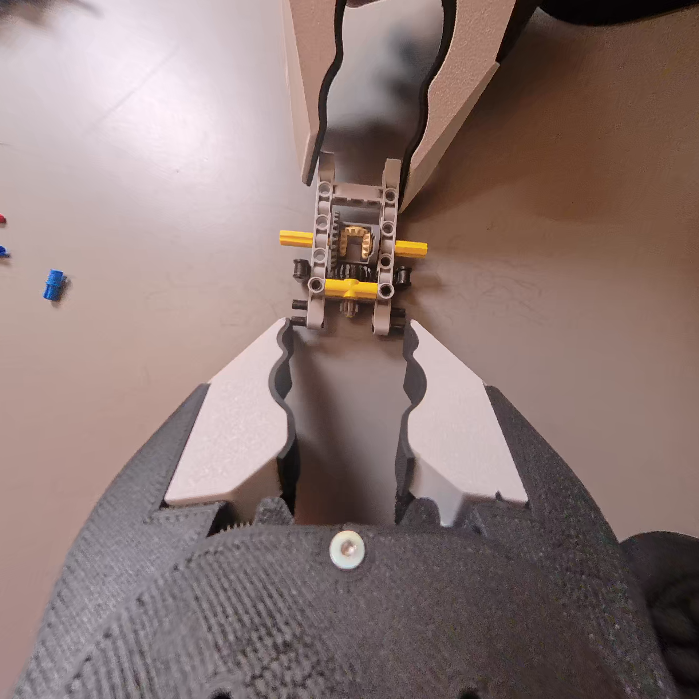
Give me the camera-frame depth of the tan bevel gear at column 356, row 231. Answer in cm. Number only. 14.5
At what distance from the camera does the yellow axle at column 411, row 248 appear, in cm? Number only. 14.5
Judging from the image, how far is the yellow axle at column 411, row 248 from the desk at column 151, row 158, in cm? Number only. 15.3
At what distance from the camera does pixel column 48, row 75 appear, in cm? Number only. 16.8
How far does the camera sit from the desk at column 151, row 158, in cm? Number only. 16.4
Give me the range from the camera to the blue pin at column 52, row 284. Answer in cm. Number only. 14.9
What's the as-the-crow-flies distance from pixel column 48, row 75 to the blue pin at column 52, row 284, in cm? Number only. 12.7
